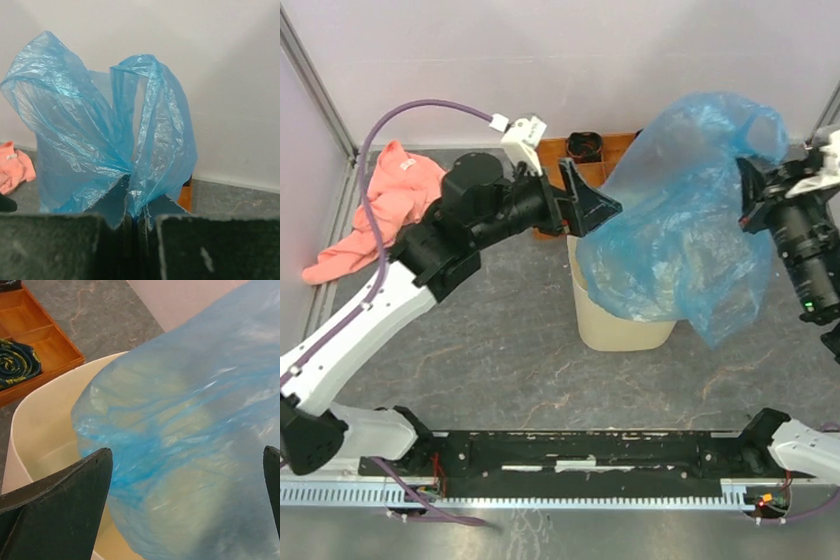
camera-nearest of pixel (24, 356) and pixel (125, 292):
pixel (24, 356)
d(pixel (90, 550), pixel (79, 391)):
199 millimeters
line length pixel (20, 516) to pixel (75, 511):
33 millimeters
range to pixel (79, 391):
295 millimeters
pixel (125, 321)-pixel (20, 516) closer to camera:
pixel (20, 516)
